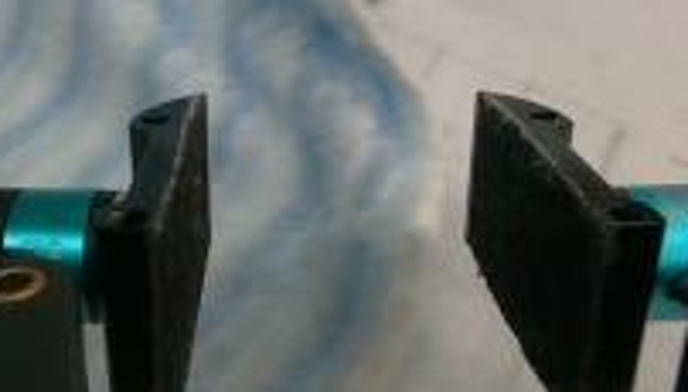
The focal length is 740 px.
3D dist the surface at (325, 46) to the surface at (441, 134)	30 mm
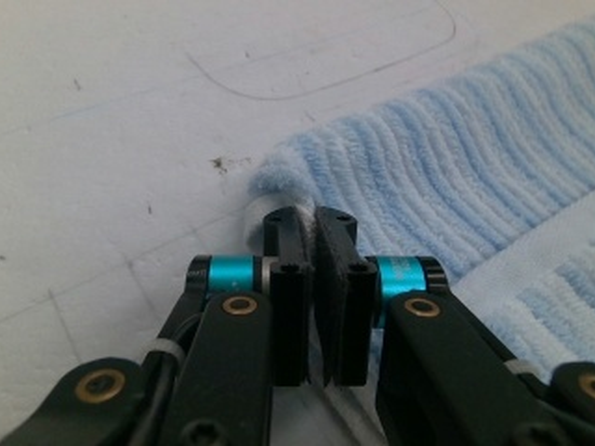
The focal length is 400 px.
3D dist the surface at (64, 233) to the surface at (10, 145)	35 mm
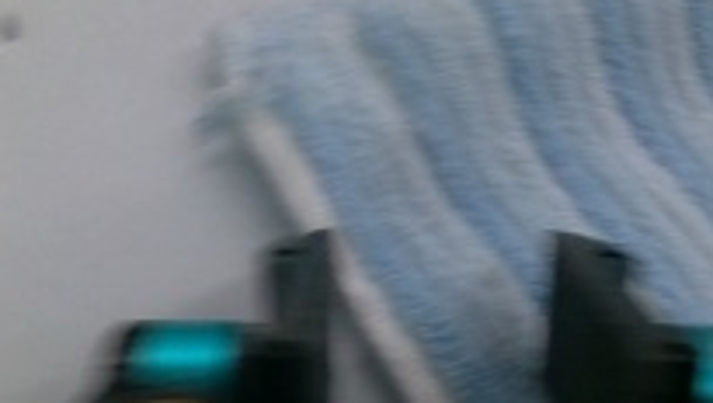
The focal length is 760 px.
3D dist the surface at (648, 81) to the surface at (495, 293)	53 mm
